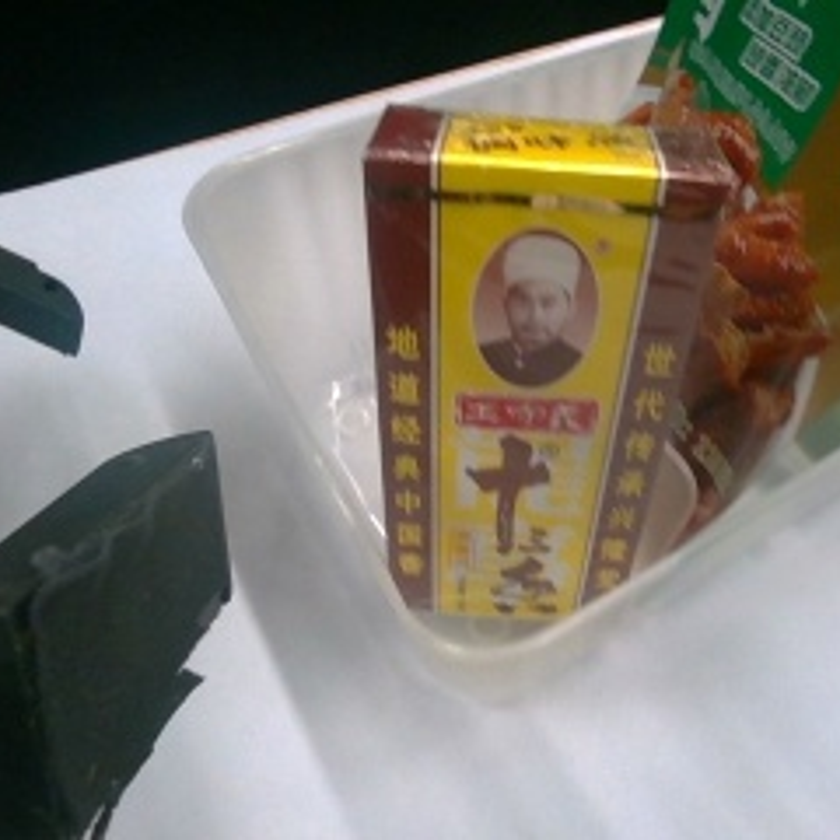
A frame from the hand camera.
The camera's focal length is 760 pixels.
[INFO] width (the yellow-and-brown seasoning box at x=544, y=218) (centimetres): 5.8
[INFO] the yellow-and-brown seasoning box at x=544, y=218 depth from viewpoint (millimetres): 125
